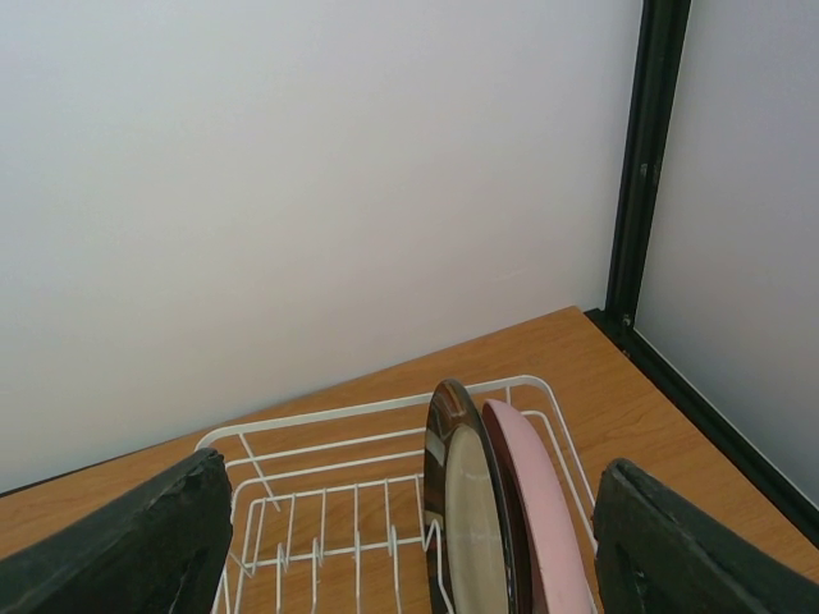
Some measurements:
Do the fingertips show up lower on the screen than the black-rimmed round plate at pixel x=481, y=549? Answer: No.
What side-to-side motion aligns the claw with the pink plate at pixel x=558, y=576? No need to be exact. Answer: Right by 71 mm.
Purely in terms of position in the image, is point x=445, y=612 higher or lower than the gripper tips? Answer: Lower.
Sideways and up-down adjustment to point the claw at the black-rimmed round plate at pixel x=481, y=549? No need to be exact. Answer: Right by 47 mm, then down by 238 mm.
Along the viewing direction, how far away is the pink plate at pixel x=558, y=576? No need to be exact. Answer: Approx. 244 mm.
